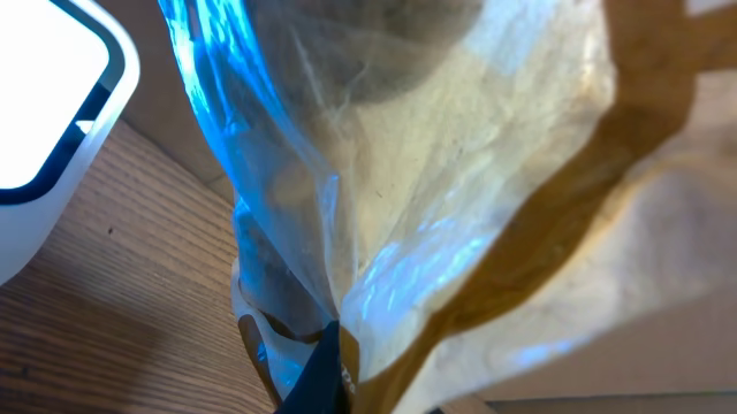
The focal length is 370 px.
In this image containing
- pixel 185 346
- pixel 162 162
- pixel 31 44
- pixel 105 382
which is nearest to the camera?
pixel 31 44

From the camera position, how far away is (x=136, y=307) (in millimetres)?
212

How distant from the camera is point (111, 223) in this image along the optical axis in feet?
0.703

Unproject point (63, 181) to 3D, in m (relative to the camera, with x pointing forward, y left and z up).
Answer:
(0.139, 0.113, 0.009)

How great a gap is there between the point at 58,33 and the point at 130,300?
5.52 inches

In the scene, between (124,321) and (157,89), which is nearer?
(124,321)

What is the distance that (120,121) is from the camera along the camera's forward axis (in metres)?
0.237

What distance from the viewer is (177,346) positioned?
0.739ft

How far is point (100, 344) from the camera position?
19.2 cm

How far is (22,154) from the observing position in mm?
130

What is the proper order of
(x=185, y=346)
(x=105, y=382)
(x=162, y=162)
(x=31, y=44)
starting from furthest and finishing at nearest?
1. (x=162, y=162)
2. (x=185, y=346)
3. (x=105, y=382)
4. (x=31, y=44)

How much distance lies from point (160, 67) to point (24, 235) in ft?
0.426

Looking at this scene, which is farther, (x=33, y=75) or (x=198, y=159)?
(x=198, y=159)

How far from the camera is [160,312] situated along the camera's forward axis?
22.3 cm

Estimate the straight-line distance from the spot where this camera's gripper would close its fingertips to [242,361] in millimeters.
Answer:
201

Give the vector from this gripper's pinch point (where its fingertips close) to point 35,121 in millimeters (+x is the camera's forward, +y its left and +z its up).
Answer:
(38, 118, 65)

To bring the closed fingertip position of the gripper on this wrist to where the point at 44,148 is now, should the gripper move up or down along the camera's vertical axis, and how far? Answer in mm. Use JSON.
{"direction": "up", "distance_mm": 55}

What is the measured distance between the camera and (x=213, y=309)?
0.833ft

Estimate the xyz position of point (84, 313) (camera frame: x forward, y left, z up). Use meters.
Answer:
(0.190, 0.144, -0.055)

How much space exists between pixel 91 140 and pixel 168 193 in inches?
4.29

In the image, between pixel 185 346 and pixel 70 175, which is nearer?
pixel 70 175

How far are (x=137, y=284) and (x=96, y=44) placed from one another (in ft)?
0.437

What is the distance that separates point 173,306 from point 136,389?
0.048m

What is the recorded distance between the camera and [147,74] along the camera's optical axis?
22.2 cm

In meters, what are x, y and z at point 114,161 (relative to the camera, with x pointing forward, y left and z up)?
(0.226, 0.153, 0.027)
